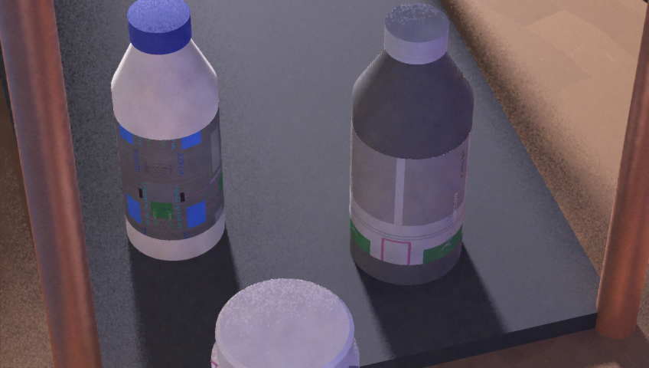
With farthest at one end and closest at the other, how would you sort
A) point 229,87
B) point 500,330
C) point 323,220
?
1. point 229,87
2. point 323,220
3. point 500,330

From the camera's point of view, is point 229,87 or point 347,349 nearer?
point 347,349

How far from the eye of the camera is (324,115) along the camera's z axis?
0.952 metres

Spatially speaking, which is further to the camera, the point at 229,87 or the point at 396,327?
the point at 229,87

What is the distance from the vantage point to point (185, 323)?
836 mm

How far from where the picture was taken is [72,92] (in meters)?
0.966

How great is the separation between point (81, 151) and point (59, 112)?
28.8 centimetres

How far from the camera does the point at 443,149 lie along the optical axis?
0.796 m

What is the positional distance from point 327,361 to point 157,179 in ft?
0.604

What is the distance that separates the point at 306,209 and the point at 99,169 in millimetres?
119

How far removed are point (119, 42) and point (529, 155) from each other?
258 millimetres

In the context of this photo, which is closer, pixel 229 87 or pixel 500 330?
pixel 500 330

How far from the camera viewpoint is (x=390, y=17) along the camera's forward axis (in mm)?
779

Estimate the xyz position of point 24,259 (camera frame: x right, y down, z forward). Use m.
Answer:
(-0.160, 0.040, 0.885)

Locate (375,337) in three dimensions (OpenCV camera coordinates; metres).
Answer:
(0.025, 0.077, 0.830)

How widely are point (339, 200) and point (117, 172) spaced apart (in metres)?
0.124

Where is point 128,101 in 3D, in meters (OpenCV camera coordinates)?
(-0.095, -0.040, 0.803)

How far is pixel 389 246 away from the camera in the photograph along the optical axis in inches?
33.02

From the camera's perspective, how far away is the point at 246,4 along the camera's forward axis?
1028 mm

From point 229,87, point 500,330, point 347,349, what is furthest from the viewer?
point 229,87

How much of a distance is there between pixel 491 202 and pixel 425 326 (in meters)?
0.099

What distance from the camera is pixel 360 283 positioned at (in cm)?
85.7

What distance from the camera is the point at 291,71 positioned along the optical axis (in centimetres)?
98.1
